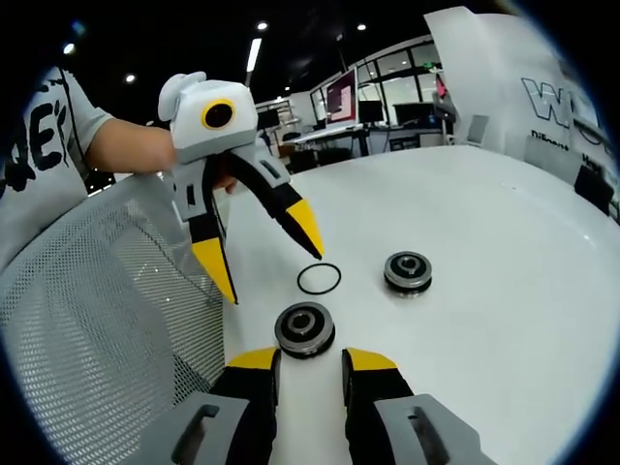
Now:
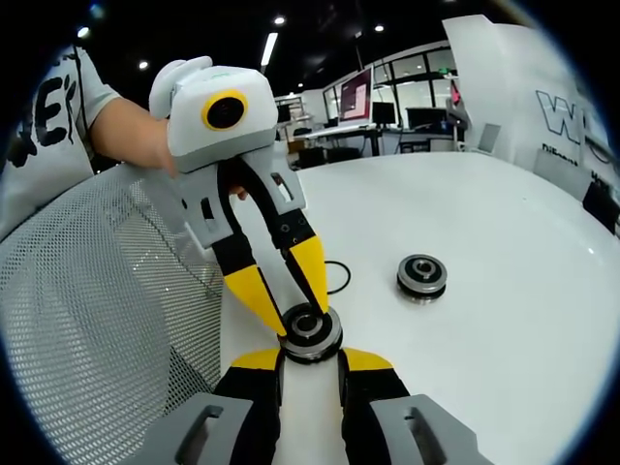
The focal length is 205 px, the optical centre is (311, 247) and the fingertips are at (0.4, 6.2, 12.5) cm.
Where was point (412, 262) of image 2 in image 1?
[397, 259]
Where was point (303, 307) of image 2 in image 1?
[297, 306]
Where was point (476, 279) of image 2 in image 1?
[462, 271]
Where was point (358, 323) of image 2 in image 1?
[350, 319]
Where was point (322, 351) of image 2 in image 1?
[316, 345]
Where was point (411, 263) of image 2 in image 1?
[396, 260]
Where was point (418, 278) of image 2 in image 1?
[403, 274]
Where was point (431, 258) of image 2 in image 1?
[416, 254]
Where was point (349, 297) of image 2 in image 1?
[340, 296]
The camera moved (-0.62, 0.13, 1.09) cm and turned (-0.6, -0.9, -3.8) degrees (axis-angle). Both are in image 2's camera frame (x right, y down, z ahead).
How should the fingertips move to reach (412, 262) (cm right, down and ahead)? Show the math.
In image 1: (397, 259)
Lens distortion: too large to triangulate
Depth ~ 15.3 cm
Right of the camera ~ 8.2 cm
Down from the camera ~ 1.2 cm
From the fingertips = (right, down, depth) - fingertips = (8.2, 1.2, 15.3) - (0.4, 6.2, 12.5) = (7.8, -5.0, 2.8) cm
Between the fingers? no
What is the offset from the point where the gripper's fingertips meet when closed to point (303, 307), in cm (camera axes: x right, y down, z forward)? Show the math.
In image 1: (297, 306)
Lens distortion: small
Corrected for the turn = (297, 306) rotated by (0.6, 0.9, 3.8) degrees = (296, 303)
Parallax in x = 296 - 303 = -7 px, too small to triangulate
Depth ~ 13.6 cm
Right of the camera = (x - centre x) * depth / focal length = (303 - 311) * 13.6 / 205 = -0.5 cm
Down from the camera = (y - centre y) * depth / focal length = (307 - 247) * 13.6 / 205 = 4.0 cm
From the fingertips = (right, down, depth) - fingertips = (-0.5, 4.0, 13.6) - (0.4, 6.2, 12.5) = (-0.9, -2.2, 1.1) cm
Between the fingers? no
